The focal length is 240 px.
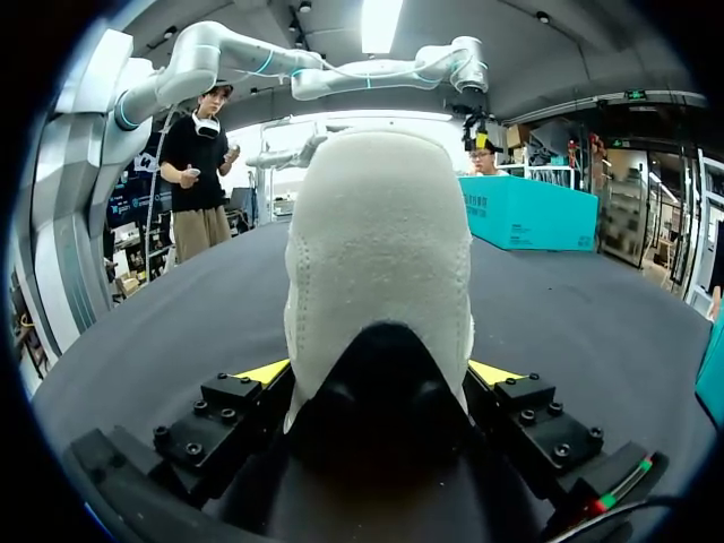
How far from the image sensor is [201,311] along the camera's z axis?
19.8 cm

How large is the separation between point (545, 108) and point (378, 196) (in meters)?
5.08

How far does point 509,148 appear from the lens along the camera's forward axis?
3989 millimetres

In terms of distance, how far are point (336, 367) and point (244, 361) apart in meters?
0.11

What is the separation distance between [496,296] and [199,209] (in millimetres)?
1453

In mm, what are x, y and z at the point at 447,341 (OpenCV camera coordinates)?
(21, 19, 70)

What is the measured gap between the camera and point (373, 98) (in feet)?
12.57

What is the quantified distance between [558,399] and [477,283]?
0.576 feet

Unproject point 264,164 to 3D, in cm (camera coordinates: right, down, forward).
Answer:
(-94.9, -93.4, 162.5)

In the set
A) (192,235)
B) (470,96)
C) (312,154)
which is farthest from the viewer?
(312,154)

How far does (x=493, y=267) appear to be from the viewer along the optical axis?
1.012 ft

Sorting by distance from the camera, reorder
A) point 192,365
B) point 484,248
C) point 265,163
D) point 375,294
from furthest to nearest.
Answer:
point 265,163
point 484,248
point 192,365
point 375,294

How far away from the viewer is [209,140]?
3.127ft

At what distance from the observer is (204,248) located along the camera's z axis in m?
1.10

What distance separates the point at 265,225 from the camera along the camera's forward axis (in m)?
0.79

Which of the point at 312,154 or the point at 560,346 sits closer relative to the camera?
the point at 560,346

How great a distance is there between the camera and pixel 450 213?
66 mm

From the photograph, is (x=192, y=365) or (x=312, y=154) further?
(x=312, y=154)

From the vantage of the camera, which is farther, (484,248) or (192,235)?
(192,235)

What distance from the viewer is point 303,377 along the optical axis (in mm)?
75

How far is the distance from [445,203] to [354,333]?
0.05m

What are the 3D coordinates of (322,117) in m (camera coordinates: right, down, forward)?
(-1.152, -3.267, 3.914)
